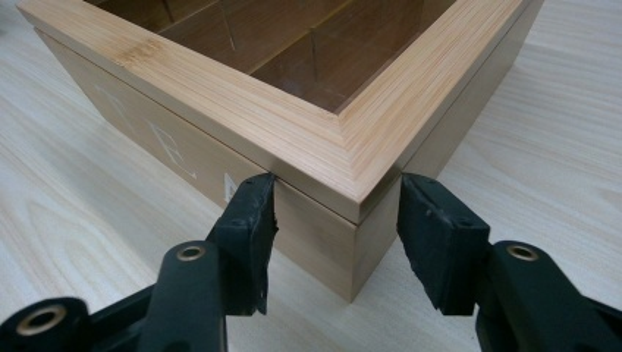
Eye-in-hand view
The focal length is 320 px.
Q1. Point to a tea box, then give the depth in millimeters. Return JSON.
A1. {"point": [220, 88], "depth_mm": 100}

Q2. What's the z-distance of the point at (197,178) from the camera (millimeters)? A rough figure will do. Return JSON.
A2. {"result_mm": 178}

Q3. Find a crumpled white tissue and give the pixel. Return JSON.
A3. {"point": null}

Q4. From the camera, how far is the point at (78,238) (millimeters)? A rough figure will do. Return JSON.
A4. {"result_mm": 185}

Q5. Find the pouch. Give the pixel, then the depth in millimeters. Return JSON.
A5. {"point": null, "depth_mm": null}

